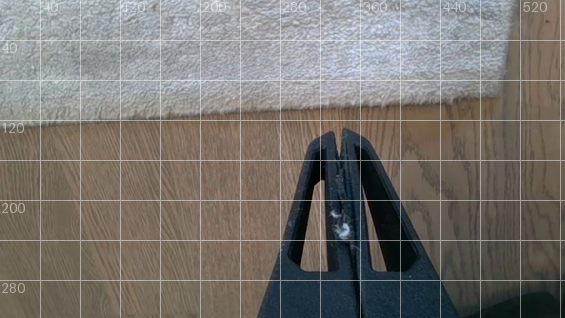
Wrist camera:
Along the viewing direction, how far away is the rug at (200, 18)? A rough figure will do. about 403 mm
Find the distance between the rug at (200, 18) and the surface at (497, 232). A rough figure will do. about 407 mm
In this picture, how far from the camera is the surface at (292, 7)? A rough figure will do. about 391 mm
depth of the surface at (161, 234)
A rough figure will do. about 517 mm
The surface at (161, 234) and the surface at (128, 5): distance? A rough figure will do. about 266 mm
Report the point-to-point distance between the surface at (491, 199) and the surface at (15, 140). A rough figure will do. about 548 mm
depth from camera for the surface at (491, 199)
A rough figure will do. about 461 mm
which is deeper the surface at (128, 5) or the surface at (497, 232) the surface at (497, 232)
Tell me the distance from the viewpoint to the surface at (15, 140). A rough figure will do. about 486 mm
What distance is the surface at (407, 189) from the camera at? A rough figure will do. about 465 mm
